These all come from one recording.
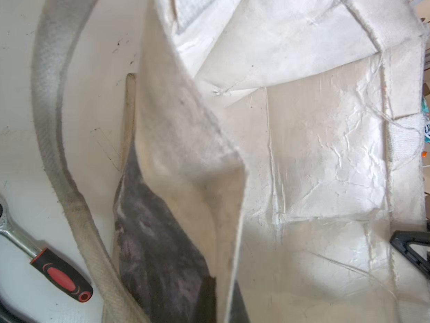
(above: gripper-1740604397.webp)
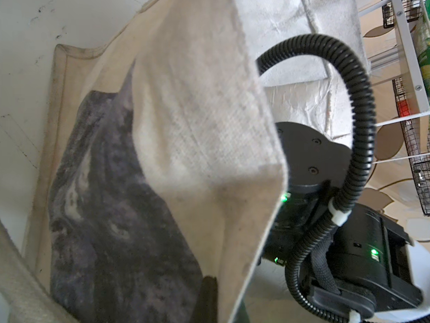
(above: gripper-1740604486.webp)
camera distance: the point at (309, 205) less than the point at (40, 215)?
yes
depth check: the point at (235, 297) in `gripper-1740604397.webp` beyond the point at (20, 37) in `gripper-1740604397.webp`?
no
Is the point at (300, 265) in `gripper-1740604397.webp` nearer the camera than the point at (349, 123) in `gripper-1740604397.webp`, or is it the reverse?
the point at (349, 123) in `gripper-1740604397.webp`
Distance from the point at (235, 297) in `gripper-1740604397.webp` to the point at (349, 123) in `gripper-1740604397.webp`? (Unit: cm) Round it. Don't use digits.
twenty-one centimetres
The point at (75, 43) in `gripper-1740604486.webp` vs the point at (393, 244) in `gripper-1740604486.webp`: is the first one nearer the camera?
no
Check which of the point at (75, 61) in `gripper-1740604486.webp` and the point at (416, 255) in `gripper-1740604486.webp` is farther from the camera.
the point at (75, 61) in `gripper-1740604486.webp`
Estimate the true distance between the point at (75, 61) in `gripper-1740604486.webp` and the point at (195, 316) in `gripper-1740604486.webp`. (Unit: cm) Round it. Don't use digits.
thirty-two centimetres
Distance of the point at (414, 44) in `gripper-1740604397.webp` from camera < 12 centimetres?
no
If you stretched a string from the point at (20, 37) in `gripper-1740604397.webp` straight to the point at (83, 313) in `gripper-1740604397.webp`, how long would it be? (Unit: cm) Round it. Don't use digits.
twenty-nine centimetres
